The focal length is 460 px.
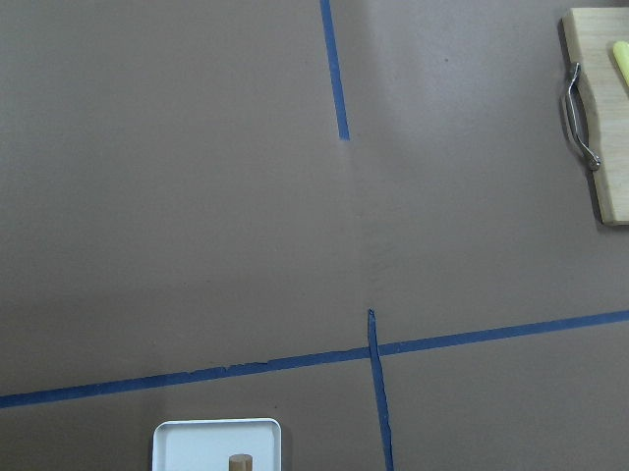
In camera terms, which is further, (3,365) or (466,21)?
(466,21)

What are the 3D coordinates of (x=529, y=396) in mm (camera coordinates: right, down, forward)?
(200, 148, 426)

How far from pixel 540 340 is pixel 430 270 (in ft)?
0.406

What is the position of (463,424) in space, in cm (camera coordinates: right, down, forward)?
(13.5, 16.9, 41.5)

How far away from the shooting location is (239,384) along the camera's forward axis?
1.313 ft

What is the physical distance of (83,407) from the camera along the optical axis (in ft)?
1.258

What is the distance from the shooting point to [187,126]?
436mm

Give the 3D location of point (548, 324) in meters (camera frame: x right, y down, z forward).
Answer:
(0.225, 0.083, 0.440)

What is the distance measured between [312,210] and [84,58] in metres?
0.263

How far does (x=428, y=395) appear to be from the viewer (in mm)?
416

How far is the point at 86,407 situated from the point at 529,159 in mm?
476

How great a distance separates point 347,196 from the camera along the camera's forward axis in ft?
1.447

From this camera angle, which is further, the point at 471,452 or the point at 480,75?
the point at 480,75

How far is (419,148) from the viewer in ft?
1.503

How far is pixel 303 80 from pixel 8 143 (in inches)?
11.04

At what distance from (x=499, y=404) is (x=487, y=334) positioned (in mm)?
64

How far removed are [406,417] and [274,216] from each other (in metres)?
0.219

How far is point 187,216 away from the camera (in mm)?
421

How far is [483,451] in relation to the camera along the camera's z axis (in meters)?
0.412

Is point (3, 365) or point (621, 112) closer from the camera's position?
point (3, 365)

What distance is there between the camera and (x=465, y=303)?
1.426 feet
